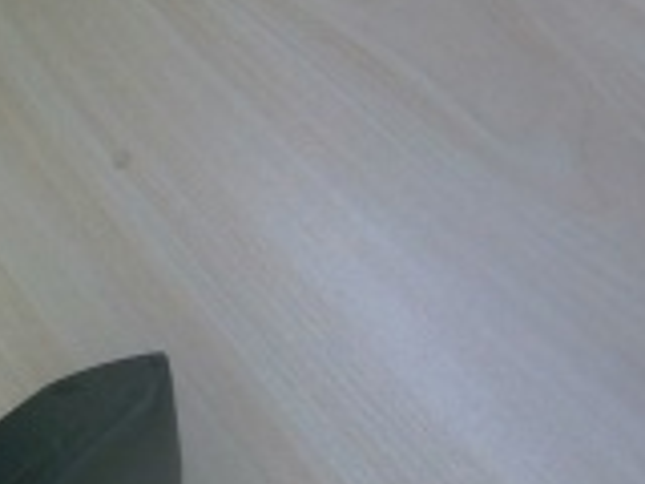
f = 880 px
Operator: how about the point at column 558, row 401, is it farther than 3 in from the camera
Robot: yep
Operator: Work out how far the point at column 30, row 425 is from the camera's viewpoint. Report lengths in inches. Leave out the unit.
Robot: 3.3
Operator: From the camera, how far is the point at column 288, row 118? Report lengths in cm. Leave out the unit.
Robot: 26.2
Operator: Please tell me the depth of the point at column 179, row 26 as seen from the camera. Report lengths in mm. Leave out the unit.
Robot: 293
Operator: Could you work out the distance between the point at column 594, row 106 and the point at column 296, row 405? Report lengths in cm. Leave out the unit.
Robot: 11.3
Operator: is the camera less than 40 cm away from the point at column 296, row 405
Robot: yep
